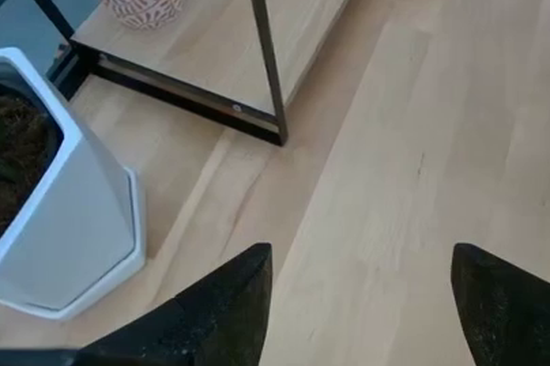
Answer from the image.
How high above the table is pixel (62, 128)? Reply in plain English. It's 138 mm up.
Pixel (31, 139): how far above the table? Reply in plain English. It's 130 mm up.
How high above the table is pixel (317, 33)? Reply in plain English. Its height is 45 mm.
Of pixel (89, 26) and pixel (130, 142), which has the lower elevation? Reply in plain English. It's pixel (130, 142).
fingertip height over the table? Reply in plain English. I'd estimate 223 mm.
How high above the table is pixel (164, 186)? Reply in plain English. It's 0 mm up.
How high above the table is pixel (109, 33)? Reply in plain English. Its height is 47 mm.
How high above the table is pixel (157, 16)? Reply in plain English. Its height is 57 mm.
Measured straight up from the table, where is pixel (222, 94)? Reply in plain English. It's 45 mm up.
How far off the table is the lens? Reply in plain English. The camera is at 330 mm.
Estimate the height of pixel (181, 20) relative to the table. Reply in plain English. It's 46 mm up.
